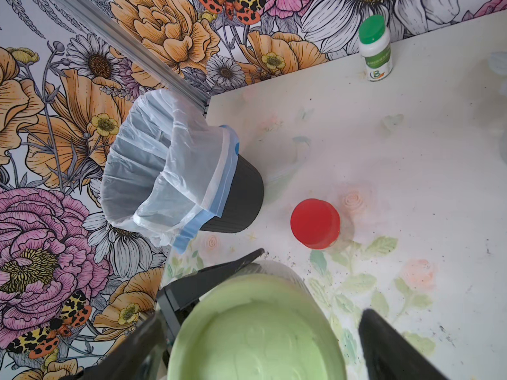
Query: After giving the photo a quarter turn to the right, is the gripper above or below the jar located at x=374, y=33?
Result: above
Query: Suppose a check flags an error unless the jar sits right of the gripper from the camera's view. Would the check pass?
Result: yes
